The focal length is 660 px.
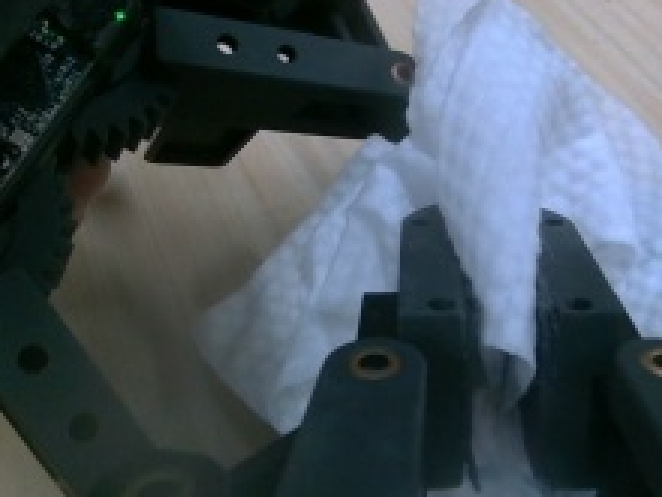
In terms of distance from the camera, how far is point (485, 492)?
8.3cm

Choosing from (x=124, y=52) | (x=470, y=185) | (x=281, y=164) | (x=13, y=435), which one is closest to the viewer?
(x=470, y=185)

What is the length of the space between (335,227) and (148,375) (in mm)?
76

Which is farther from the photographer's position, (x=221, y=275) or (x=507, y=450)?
(x=221, y=275)

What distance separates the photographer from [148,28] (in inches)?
4.08

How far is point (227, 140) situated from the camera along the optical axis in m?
0.134

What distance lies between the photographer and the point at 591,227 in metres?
0.085

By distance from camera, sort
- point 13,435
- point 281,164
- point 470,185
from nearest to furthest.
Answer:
point 470,185 → point 13,435 → point 281,164

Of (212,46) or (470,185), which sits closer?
(470,185)

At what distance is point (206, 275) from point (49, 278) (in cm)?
7.3

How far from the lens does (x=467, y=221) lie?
0.076 meters

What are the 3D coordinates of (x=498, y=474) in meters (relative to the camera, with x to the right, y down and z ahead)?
(0.021, 0.029, 0.082)

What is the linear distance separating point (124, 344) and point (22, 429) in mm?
80

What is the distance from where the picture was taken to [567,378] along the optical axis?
6.4cm

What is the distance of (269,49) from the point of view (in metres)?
0.109

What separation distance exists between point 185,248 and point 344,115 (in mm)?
64

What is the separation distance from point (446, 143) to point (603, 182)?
24mm

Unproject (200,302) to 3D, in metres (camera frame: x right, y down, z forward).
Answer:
(-0.030, 0.013, 0.162)

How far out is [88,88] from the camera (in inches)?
3.70

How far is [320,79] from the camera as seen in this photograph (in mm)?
113

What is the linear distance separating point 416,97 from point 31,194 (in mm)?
54

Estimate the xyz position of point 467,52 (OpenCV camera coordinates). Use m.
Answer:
(0.020, -0.029, 0.093)

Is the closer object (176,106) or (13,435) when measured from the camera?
(176,106)
